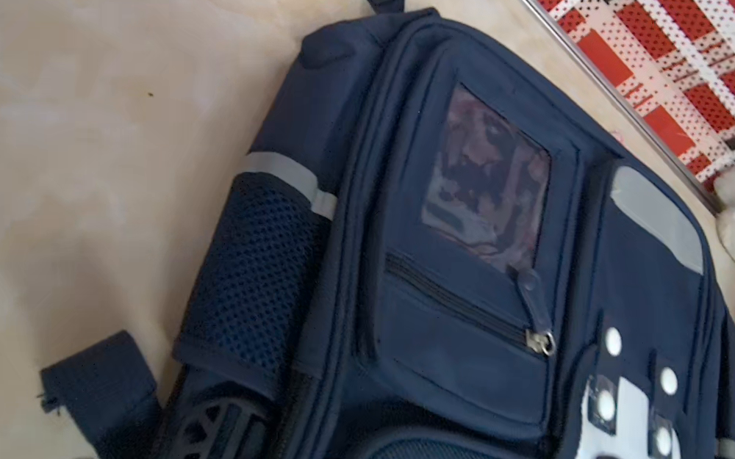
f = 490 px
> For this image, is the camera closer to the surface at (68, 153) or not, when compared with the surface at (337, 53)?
Yes
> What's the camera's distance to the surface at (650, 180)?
Approx. 34.1 centimetres
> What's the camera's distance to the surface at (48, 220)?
Approx. 18.3 centimetres
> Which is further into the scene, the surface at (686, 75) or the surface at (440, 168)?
The surface at (686, 75)
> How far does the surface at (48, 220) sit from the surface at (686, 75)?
Approx. 56.9 centimetres
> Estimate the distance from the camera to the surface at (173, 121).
Approx. 22.3 centimetres
